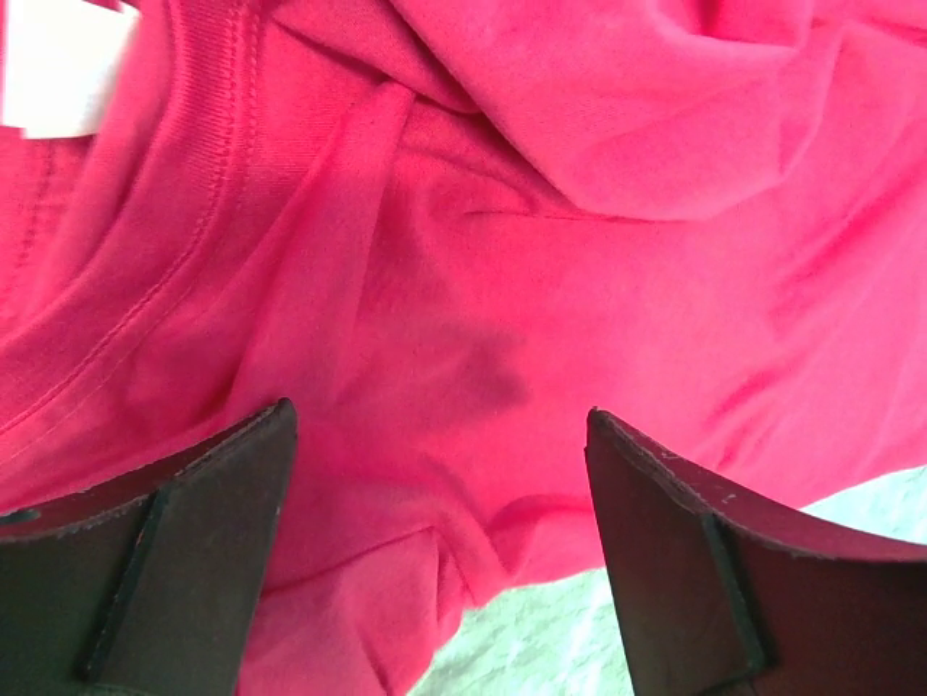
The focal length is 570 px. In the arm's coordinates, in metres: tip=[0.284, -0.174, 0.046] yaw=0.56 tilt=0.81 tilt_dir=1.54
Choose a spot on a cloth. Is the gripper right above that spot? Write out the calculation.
Cloth: at (452, 225)
Spot straight below the gripper: (393, 388)
Error right in the picture ≈ 0.019 m
Error up in the picture ≈ 0.049 m
Picture right, in the arm's axes = (cos(yaw), sin(yaw)) = (cos(0.56), sin(0.56)) = (0.847, 0.531)
Picture up, in the arm's axes = (-sin(yaw), cos(yaw)) = (-0.531, 0.847)
Move = error right · picture right + error up · picture up = 0.019 · (0.847, 0.531) + 0.049 · (-0.531, 0.847) = (-0.010, 0.052) m
New position = tip + move = (0.284, -0.174) + (-0.010, 0.052) = (0.274, -0.122) m
Distance to move = √((-0.010)² + 0.052²) = 0.053 m
Lined up (within 0.02 m)? 0.053 ≥ 0.02, so no
